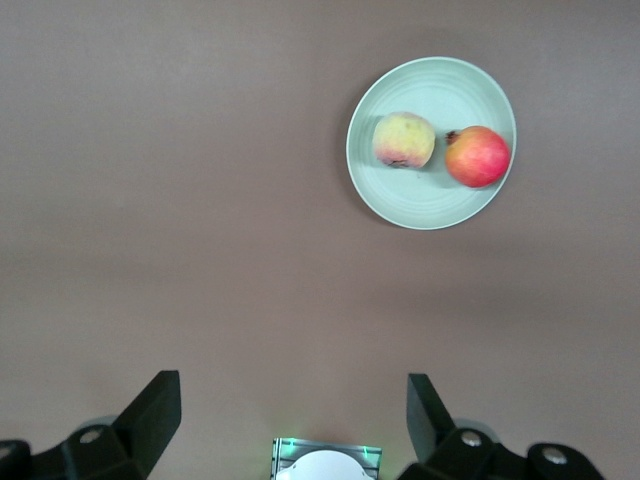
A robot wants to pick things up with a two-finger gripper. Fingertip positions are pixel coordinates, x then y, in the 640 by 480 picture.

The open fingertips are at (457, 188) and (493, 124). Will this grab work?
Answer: Yes

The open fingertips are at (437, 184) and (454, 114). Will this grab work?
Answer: No

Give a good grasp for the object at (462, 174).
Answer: [[466, 191], [483, 121]]

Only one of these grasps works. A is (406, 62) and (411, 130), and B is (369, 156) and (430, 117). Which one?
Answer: B

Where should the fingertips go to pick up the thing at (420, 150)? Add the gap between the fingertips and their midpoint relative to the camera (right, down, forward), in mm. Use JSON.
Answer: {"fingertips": [[366, 139], [437, 139]], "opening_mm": 90, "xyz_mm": [102, -131, 497]}

